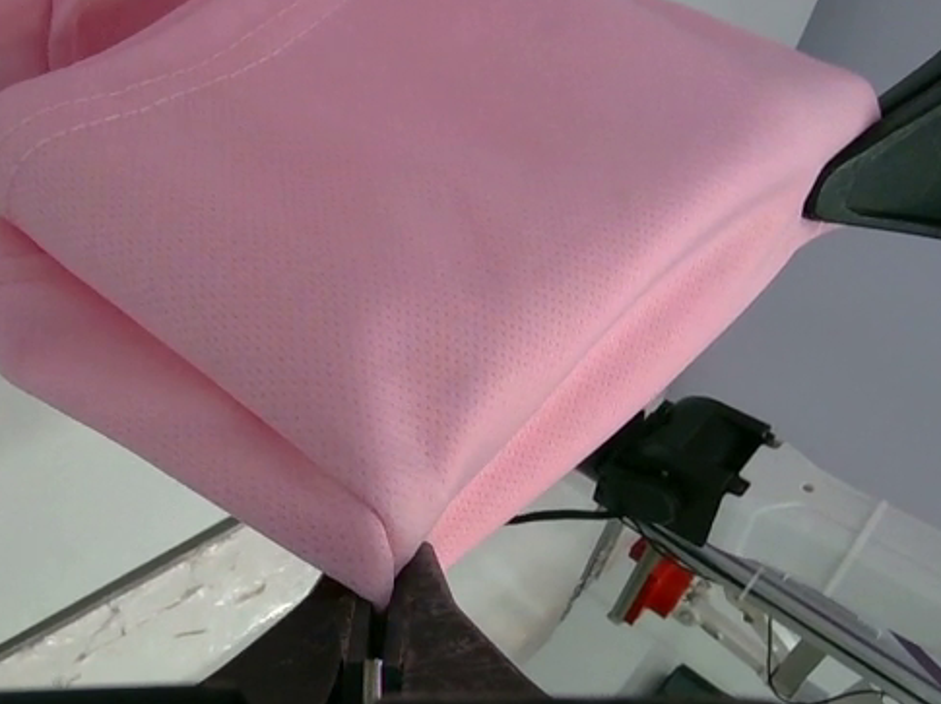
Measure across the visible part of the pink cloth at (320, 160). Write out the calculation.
Physical span ≈ 12.9 cm
Edges: (125, 41), (674, 375)
Apparent span = √((674 − 125)² + (375 − 41)²) = 643 px
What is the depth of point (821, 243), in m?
0.662
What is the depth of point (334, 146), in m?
0.131
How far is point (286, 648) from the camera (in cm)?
8.5
